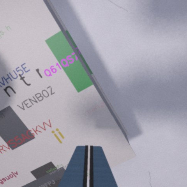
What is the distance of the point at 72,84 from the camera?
0.361ft

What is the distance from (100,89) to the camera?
140 mm

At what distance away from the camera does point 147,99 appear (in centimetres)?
14.5

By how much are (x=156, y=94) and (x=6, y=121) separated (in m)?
0.109

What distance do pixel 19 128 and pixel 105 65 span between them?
7.3 centimetres

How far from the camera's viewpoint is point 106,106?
0.115 meters

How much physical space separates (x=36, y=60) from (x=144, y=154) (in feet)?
0.397

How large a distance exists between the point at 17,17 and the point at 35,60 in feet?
0.078

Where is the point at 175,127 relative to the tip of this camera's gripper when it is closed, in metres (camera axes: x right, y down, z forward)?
(0.071, -0.002, 0.055)

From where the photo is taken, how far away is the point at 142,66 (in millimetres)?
136

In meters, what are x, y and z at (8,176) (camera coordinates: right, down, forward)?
(-0.061, 0.060, 0.133)

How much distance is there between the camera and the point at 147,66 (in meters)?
0.136

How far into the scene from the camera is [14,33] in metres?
0.100

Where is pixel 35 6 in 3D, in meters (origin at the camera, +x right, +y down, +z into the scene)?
(-0.030, -0.045, 0.096)

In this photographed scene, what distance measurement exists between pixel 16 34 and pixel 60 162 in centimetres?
8.8

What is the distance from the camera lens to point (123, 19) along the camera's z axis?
0.409 feet

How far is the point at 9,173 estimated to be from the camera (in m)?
0.132

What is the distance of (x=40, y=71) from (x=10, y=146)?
0.058 metres

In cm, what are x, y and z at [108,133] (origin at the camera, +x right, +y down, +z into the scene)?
(1.0, 2.7, 12.2)
